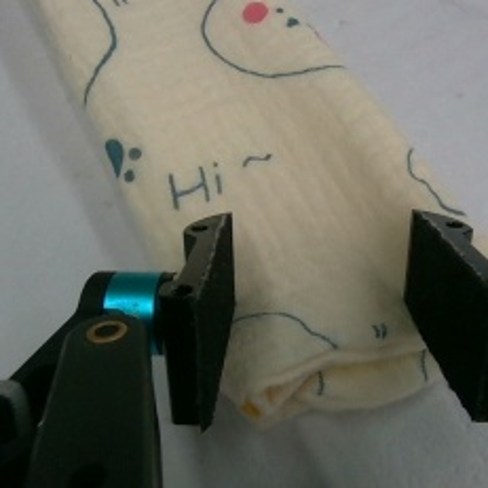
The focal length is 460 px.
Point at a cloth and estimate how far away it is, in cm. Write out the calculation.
Location: (246, 132)
Edge pixels: (142, 227), (374, 101)
Span in pixels = sqrt((374 - 142)^2 + (227 - 101)^2) = 264 px
Real span ≈ 6.8 cm
Depth = focal length * real span / span in pixels = 460 * 6.8 / 264 = 11.8 cm
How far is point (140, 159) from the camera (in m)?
0.118
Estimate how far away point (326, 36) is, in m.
0.159
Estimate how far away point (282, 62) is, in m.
0.137
